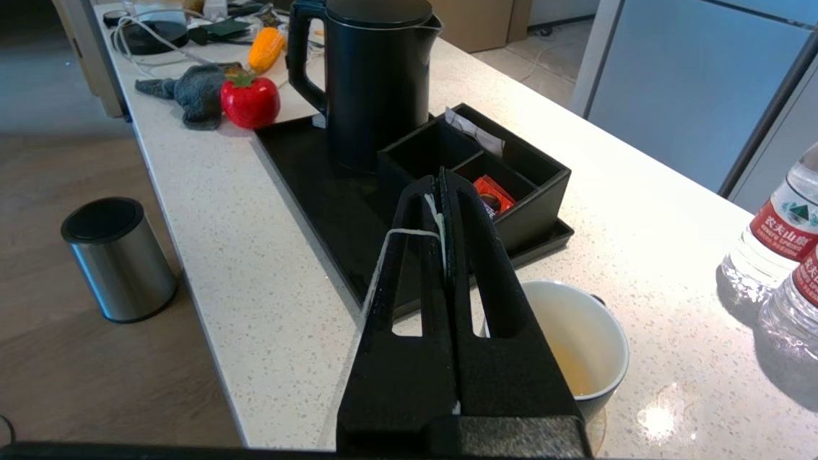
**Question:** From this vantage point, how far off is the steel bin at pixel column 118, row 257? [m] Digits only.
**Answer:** 1.322

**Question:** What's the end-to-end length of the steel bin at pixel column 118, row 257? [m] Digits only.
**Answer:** 0.392

